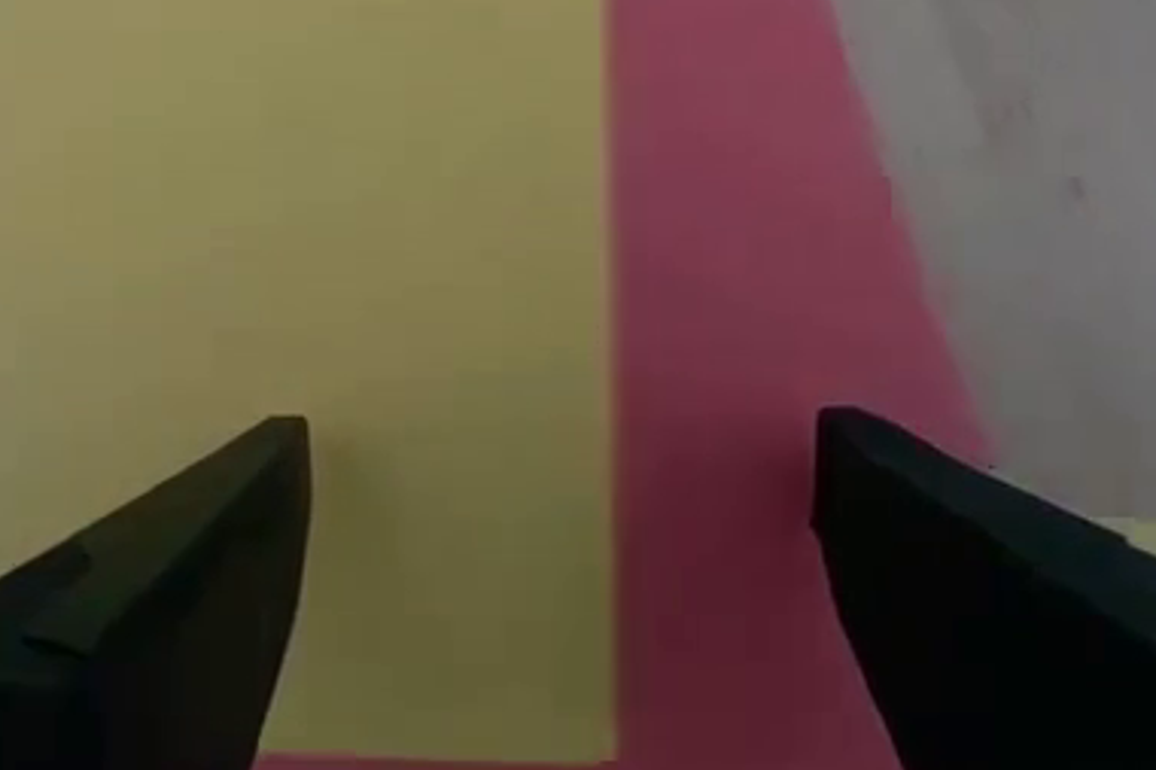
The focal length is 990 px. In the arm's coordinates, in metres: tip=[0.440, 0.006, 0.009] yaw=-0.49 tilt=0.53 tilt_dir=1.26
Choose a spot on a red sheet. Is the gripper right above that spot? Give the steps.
Red sheet: at (728, 348)
Going straight down, the gripper lands at: (551, 457)
Offset right in the image ≈ 0.022 m
Offset up in the image ≈ 0.013 m
Image right, in the arm's axes = (cos(yaw), sin(yaw)) = (cos(-0.49), sin(-0.49)) = (0.882, -0.471)
Image up, in the arm's axes = (-sin(yaw), cos(yaw)) = (0.471, 0.882)
Move = offset right · image right + offset up · image up = 0.022 · (0.882, -0.471) + 0.013 · (0.471, 0.882) = (0.026, 0.001) m
New position = tip + move = (0.440, 0.006) + (0.026, 0.001) = (0.466, 0.007) m
Distance to move = √(0.026² + 0.001²) = 0.026 m
Lined up (within 0.02 m)? 0.026 ≥ 0.02, so no
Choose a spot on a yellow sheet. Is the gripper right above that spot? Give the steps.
Yellow sheet: at (28, 196)
Going straight down, the gripper lands at: (551, 457)
Offset right in the image ≈ -0.066 m
Offset up in the image ≈ 0.033 m
Image right, in the arm's axes = (cos(yaw), sin(yaw)) = (cos(-0.49), sin(-0.49)) = (0.882, -0.471)
Image up, in the arm's axes = (-sin(yaw), cos(yaw)) = (0.471, 0.882)
Move = offset right · image right + offset up · image up = -0.066 · (0.882, -0.471) + 0.033 · (0.471, 0.882) = (-0.043, 0.060) m
New position = tip + move = (0.440, 0.006) + (-0.043, 0.060) = (0.397, 0.066) m
Distance to move = √((-0.043)² + 0.060²) = 0.074 m
Lined up (within 0.02 m)? 0.074 ≥ 0.02, so no
